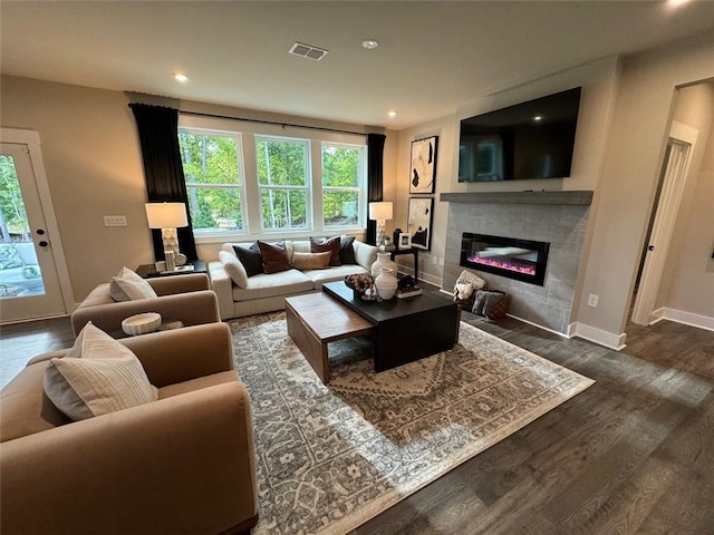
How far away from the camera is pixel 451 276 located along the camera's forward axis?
4137mm

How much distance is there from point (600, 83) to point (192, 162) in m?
4.36

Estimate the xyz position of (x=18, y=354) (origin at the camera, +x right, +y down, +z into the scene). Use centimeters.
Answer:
(-294, 76, 256)

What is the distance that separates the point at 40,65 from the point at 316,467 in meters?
3.94

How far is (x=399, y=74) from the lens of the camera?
2744mm

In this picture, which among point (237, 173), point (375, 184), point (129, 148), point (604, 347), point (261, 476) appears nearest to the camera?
point (261, 476)

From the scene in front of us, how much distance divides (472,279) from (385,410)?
2.26 m

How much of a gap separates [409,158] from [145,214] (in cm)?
385

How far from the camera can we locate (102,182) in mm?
3293

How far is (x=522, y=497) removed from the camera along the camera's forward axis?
136 cm

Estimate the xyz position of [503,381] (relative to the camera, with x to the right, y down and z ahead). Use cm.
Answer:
(108, 85, 218)

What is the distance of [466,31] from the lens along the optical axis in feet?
6.68

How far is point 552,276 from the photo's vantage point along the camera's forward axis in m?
2.96

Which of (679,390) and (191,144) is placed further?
(191,144)

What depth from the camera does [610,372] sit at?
232 centimetres

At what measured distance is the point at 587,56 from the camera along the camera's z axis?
2391mm

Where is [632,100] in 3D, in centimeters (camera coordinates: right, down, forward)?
(226, -137, 242)

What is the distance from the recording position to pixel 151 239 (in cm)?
361

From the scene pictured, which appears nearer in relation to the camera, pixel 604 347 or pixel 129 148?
pixel 604 347

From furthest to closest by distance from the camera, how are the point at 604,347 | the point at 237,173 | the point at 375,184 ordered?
1. the point at 375,184
2. the point at 237,173
3. the point at 604,347

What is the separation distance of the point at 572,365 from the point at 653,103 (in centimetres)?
217

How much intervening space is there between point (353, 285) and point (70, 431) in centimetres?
200

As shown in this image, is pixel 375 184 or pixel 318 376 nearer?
pixel 318 376
